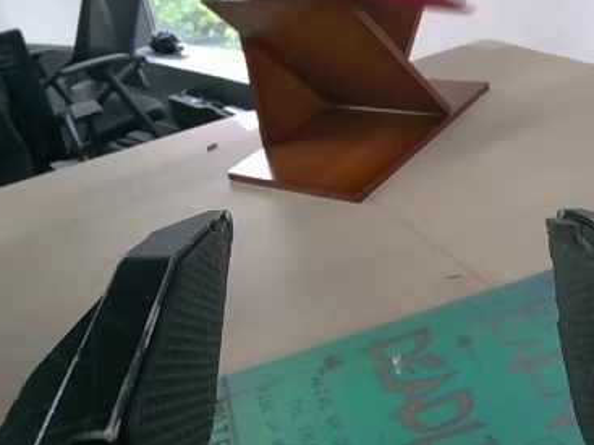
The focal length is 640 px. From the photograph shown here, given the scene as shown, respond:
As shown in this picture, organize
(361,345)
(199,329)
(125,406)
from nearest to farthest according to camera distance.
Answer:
(125,406) < (199,329) < (361,345)

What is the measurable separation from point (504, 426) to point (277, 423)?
11.0 centimetres

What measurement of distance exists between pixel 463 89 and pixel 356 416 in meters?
0.501

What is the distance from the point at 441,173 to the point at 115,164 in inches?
16.20

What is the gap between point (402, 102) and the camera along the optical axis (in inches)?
26.63

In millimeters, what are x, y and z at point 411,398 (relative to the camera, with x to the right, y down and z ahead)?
(57, 87, 322)

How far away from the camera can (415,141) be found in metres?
0.626

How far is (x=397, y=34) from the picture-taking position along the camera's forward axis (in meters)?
0.608

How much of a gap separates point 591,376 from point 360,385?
0.261m

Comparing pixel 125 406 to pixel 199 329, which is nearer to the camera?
pixel 125 406

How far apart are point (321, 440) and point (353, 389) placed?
35 millimetres

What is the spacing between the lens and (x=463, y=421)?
0.993 ft

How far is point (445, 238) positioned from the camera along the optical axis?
0.478 metres

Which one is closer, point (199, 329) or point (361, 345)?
point (199, 329)

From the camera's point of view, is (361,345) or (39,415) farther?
(361,345)

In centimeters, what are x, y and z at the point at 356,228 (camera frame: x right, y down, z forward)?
(4.9, 0.4, 52.0)

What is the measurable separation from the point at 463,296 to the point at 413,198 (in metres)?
0.144

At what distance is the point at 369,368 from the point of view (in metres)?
0.348

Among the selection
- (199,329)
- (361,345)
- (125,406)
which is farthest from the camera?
(361,345)

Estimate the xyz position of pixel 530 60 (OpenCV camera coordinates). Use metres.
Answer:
(0.299, -0.208, 0.790)

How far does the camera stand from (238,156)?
0.720 meters

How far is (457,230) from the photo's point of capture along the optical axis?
0.483m

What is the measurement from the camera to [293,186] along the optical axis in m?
0.603
